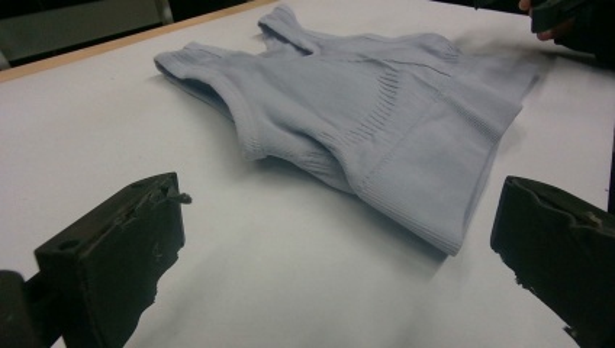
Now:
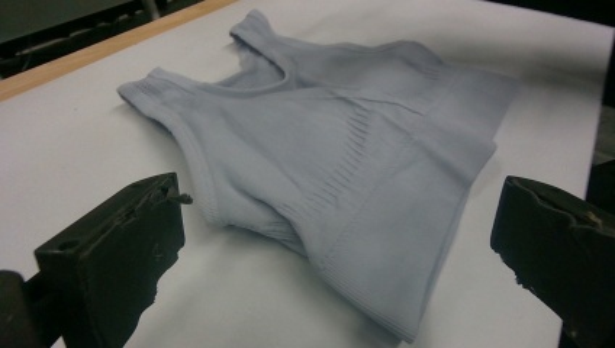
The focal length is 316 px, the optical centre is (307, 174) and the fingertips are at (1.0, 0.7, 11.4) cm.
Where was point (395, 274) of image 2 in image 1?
[434, 199]
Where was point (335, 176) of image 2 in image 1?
[370, 119]
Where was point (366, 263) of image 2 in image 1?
[405, 186]
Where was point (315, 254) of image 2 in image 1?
[355, 175]
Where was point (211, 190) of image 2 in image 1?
[251, 122]
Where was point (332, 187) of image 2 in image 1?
[368, 128]
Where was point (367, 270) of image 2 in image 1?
[407, 192]
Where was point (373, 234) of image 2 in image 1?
[410, 165]
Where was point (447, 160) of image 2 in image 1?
[475, 115]
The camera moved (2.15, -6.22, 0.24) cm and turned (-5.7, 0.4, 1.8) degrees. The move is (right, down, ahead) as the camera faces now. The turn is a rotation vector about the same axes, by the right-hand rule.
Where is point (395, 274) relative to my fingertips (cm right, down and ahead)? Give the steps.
Match in image 1: (434, 199)
Lens distortion: small
With the camera's turn undone = (434, 199) rotated by (5.7, -0.4, -1.8) degrees = (431, 164)
Disparity in y = 164 − 274 = -110 px
Pixels from centre = 164 − 174 = -10 px
Depth = (focal length × move down − pixels from centre × move ahead) ÷ disparity = (316 × (-6.22) − (-10) × 0.24) ÷ (-110) = (-1965.52 − (-2.4)) ÷ (-110) = -1963.12 ÷ (-110) = 17.8 cm
Right of the camera = (x − centre x) × depth ÷ focal length = (395 − 307) × 17.8 ÷ 316 = 5.0 cm
Down from the camera = (y − centre y) × depth ÷ focal length = (274 − 174) × 17.8 ÷ 316 = 5.6 cm
Offset = (right, down, depth) − fingertips = (5.0, 5.6, 17.8) − (1.0, 0.7, 11.4) = (4.0, 4.9, 6.4) cm
Would the fingertips close on that exact spot? no
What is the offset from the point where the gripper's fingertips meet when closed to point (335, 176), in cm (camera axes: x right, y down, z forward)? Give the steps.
Match in image 1: (370, 119)
Lens distortion: small
With the camera's turn undone = (370, 119) rotated by (5.7, -0.4, -1.8) degrees = (367, 84)
Disparity in y = 84 − 176 = -92 px
Pixels from centre = 84 − 174 = -90 px
Depth = (focal length × move down − pixels from centre × move ahead) ÷ disparity = (316 × (-6.22) − (-90) × 0.24) ÷ (-92) = (-1965.52 − (-21.6)) ÷ (-92) = -1943.92 ÷ (-92) = 21.1 cm
Right of the camera = (x − centre x) × depth ÷ focal length = (335 − 307) × 21.1 ÷ 316 = 1.9 cm
Down from the camera = (y − centre y) × depth ÷ focal length = (176 − 174) × 21.1 ÷ 316 = 0.1 cm
Offset = (right, down, depth) − fingertips = (1.9, 0.1, 21.1) − (1.0, 0.7, 11.4) = (0.9, -0.6, 9.7) cm
Would the fingertips close on that exact spot? no
